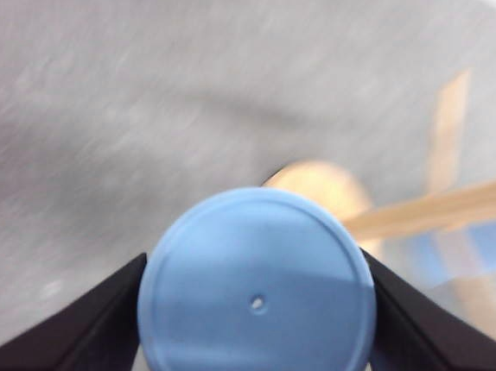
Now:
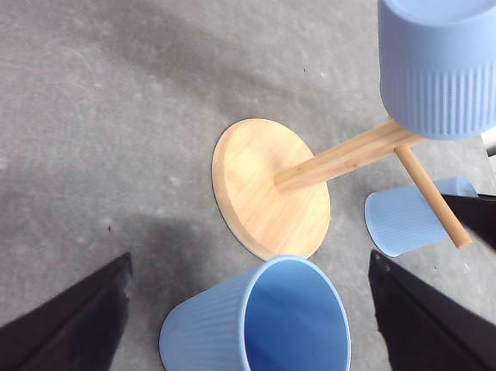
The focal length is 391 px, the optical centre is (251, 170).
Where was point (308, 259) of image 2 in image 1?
hidden
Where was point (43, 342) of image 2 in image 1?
on the gripper
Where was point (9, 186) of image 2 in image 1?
hidden
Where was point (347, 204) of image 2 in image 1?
hidden
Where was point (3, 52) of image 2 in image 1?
[42, 174]
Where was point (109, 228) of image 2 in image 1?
hidden
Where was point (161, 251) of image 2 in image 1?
hidden
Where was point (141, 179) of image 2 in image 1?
hidden
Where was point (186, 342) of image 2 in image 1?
out of view
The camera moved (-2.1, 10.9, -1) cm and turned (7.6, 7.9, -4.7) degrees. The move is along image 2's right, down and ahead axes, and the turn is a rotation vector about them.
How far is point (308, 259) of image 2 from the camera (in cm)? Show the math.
In image 1: hidden, so can't triangulate
Depth by eye ≈ 40.0 cm
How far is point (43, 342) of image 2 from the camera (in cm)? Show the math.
In image 1: it moves with the camera, so can't triangulate
Depth by eye ≈ 7.7 cm
